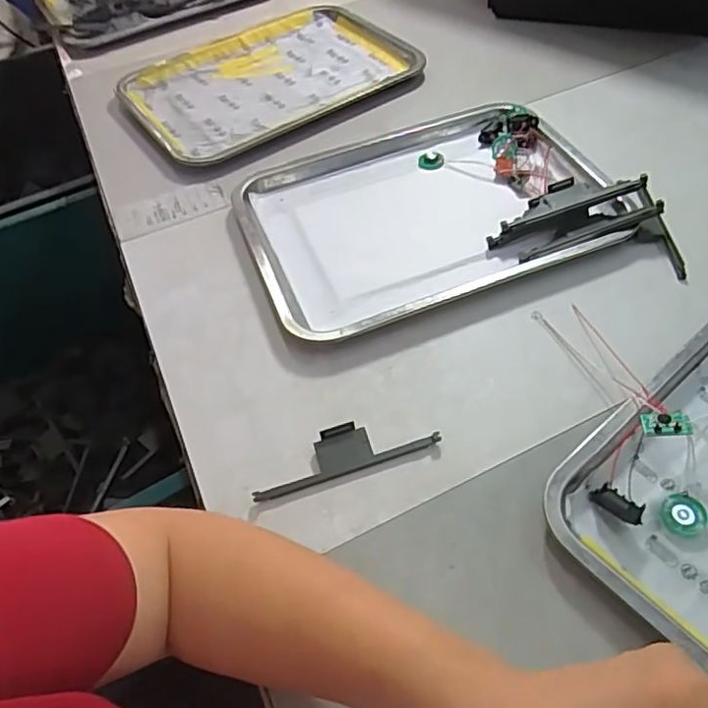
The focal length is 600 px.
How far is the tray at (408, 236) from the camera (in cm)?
61.1
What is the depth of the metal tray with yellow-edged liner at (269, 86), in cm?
79.5
